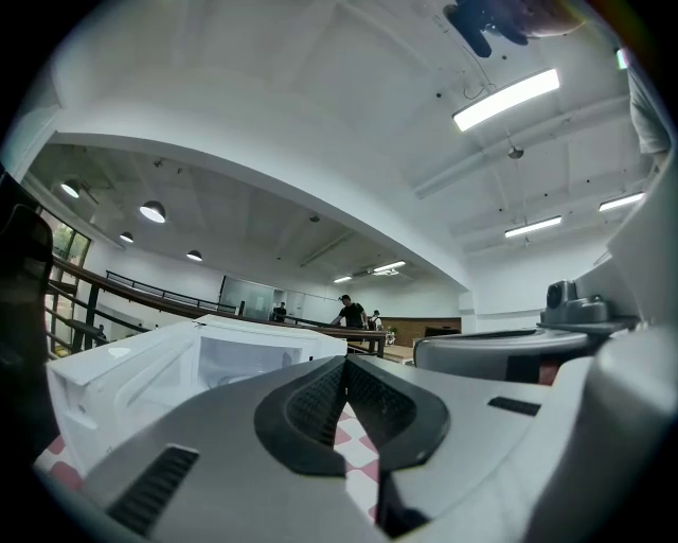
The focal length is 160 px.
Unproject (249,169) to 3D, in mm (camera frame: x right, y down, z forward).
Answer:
(-781, -887, 1104)

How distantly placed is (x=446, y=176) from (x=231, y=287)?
6330mm

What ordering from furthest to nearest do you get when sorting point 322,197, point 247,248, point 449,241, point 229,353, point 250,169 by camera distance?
point 247,248
point 449,241
point 322,197
point 250,169
point 229,353

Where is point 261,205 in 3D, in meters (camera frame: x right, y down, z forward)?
(-1.760, -1.499, 3.127)

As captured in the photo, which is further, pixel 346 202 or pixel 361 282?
pixel 361 282

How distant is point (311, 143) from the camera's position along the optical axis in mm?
1545

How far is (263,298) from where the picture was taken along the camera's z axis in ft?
16.97

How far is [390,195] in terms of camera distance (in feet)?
7.15

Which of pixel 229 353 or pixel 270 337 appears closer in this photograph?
pixel 270 337

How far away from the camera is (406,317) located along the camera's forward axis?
4.99m

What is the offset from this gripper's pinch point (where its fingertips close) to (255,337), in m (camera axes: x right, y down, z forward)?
(-0.232, 0.114, 0.262)

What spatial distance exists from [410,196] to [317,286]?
4.27m

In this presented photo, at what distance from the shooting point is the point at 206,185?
2.46 m

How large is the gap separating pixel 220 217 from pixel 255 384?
191.36 inches

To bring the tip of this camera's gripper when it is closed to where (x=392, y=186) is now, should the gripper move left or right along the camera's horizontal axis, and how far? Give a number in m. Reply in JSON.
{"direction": "right", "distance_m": 0.788}

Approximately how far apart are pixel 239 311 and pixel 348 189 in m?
5.07

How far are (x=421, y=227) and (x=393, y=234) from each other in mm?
919

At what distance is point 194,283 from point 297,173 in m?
5.17

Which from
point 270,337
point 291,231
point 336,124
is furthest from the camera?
point 291,231

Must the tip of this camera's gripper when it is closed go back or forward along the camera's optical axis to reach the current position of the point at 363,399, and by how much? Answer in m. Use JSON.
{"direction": "back", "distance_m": 0.030}

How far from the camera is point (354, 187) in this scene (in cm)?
178.2

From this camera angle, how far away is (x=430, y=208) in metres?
2.93

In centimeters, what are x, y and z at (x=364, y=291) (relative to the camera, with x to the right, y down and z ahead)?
(85.5, 64.2, 579.5)

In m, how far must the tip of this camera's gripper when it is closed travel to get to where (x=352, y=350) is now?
2.27

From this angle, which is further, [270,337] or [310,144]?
[310,144]

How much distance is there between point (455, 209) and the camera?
2854 millimetres

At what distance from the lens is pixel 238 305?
474.9 cm
